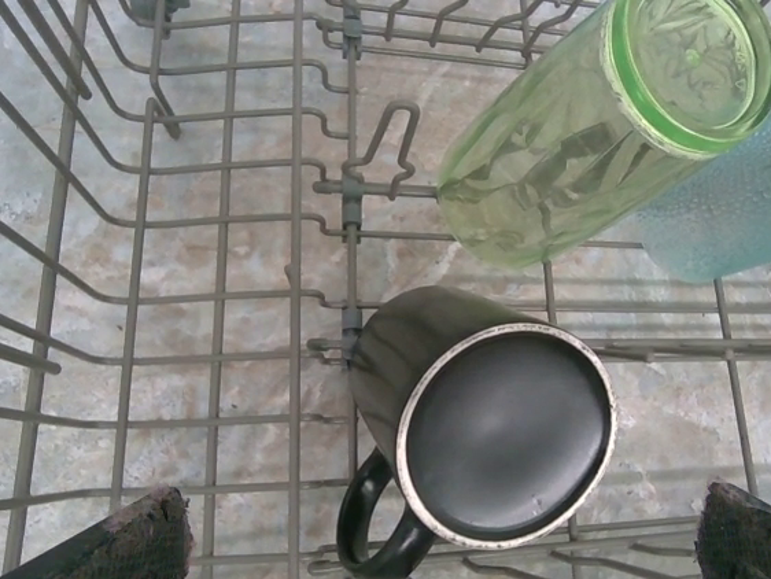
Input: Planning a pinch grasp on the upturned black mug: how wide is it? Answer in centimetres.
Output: Approx. 8.5 cm
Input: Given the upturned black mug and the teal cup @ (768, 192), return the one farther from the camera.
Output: The teal cup
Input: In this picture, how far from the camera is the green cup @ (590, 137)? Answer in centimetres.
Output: Approx. 17.9 cm
